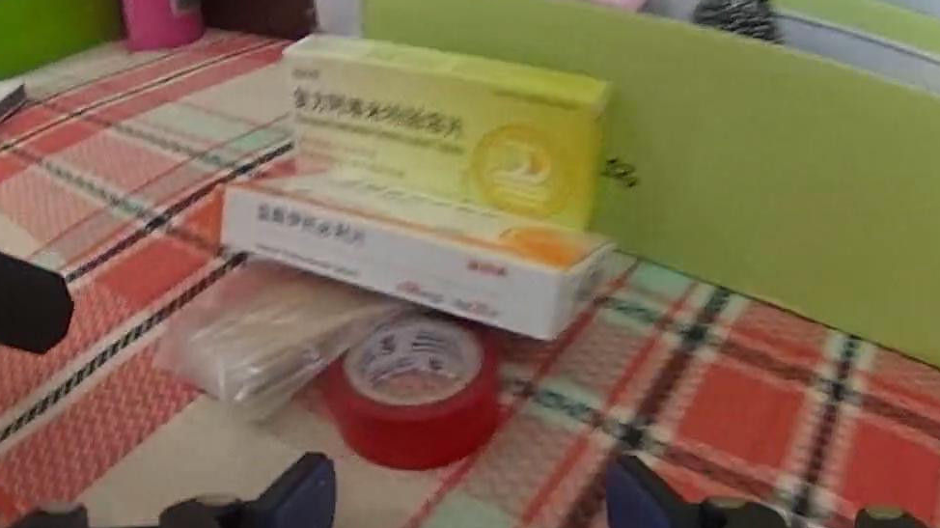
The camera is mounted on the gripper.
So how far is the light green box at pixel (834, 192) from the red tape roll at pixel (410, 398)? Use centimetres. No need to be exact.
14cm

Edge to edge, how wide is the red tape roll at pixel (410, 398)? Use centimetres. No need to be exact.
4cm

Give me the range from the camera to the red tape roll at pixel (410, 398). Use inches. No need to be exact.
7in

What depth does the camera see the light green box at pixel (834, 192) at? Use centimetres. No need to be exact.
20cm

